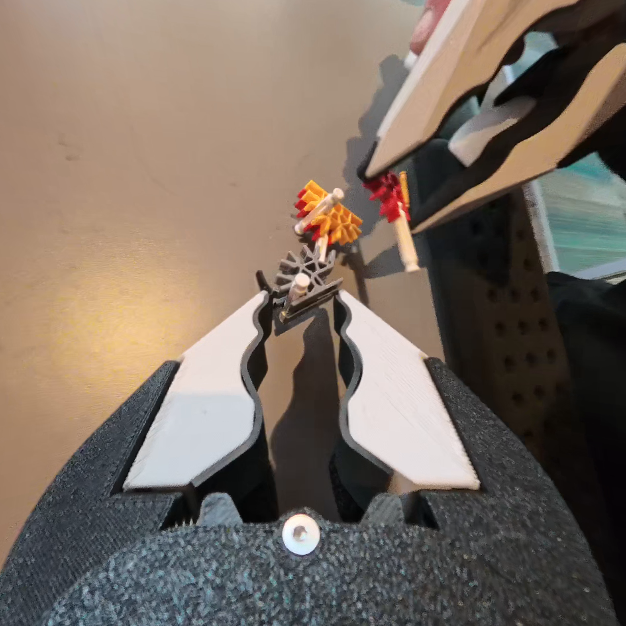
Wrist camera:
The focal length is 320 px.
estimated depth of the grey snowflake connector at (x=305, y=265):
14.1 cm
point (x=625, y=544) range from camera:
20.1 cm
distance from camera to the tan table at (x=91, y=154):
14.2 cm
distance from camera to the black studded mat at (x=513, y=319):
20.8 cm
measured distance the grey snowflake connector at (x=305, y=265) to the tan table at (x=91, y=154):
10.5 cm
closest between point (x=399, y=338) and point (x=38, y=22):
point (x=399, y=338)
